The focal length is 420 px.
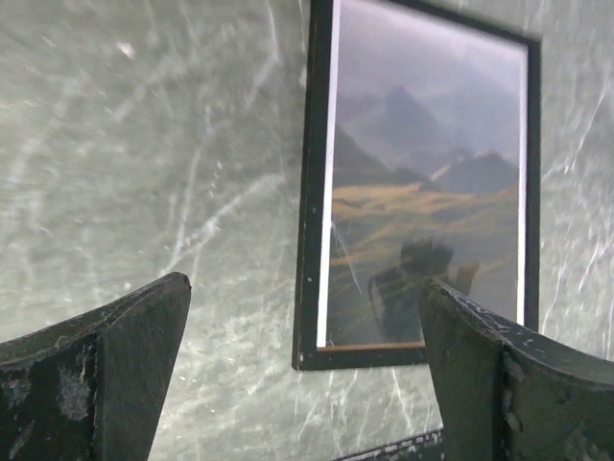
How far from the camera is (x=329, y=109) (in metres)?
0.459

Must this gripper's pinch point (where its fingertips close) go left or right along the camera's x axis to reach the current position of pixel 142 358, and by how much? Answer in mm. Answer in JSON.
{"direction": "left", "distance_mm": 42}

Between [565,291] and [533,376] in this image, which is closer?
[533,376]

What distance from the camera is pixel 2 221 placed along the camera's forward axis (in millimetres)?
355

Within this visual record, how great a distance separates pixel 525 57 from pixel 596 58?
165 millimetres

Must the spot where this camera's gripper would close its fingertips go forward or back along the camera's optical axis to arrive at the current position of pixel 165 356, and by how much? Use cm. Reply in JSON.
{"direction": "back", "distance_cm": 2.1}

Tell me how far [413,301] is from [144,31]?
406 millimetres

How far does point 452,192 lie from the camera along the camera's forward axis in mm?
520

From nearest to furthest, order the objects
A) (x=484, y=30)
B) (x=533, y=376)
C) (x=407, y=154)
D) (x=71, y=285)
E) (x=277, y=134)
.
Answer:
1. (x=533, y=376)
2. (x=71, y=285)
3. (x=277, y=134)
4. (x=407, y=154)
5. (x=484, y=30)

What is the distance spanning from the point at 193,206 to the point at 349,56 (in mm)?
248

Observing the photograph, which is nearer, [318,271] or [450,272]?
[318,271]

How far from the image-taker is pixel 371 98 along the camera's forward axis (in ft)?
1.591

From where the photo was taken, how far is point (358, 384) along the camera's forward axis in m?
0.462

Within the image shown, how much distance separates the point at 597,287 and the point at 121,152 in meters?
0.671

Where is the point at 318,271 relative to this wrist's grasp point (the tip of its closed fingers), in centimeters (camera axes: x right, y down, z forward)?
(1.5, 2.5, 29.4)

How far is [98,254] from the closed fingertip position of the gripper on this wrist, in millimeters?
296

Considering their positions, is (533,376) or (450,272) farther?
(450,272)

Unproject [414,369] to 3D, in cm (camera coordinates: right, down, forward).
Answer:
(12.9, 16.6, 49.0)

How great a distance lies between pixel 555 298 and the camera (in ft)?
1.897

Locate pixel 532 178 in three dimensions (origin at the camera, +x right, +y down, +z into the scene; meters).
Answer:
(0.314, -0.073, 0.563)

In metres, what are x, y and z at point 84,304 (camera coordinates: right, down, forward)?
(-0.198, 0.066, 0.373)

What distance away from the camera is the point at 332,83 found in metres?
0.463

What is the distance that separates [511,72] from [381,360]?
43.1 cm

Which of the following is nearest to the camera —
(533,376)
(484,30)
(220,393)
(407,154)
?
(533,376)

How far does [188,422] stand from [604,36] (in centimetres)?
81.0

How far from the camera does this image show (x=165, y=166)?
0.403 m

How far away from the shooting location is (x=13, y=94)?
36.2cm
